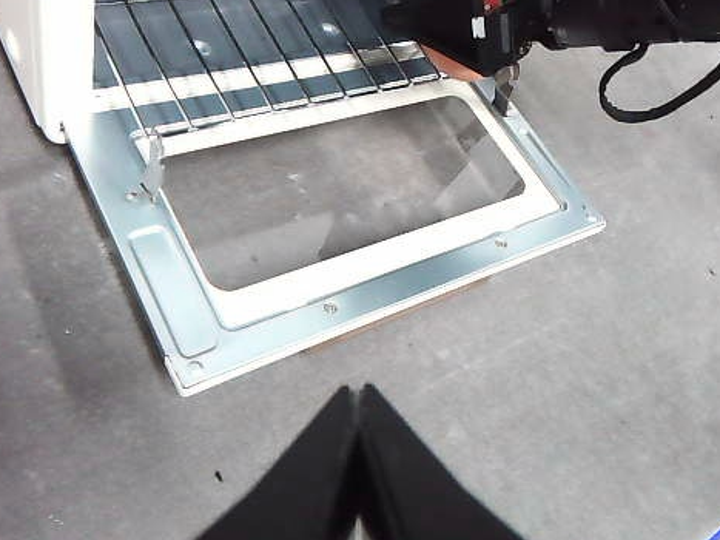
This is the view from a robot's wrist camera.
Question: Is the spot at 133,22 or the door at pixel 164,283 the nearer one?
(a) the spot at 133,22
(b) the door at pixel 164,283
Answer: (b) the door at pixel 164,283

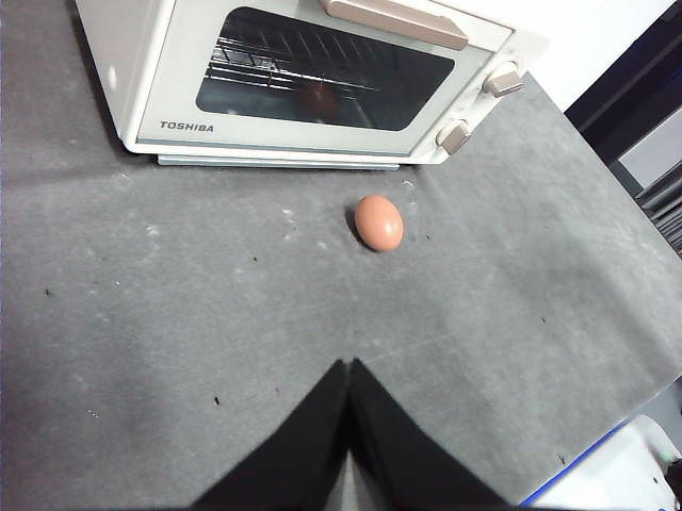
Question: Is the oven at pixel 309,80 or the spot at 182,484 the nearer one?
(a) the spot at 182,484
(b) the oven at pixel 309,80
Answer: (a) the spot at 182,484

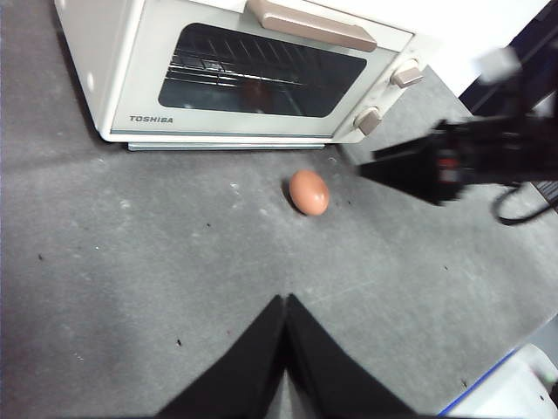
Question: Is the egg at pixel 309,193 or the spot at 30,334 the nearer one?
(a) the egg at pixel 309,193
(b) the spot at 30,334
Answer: (b) the spot at 30,334

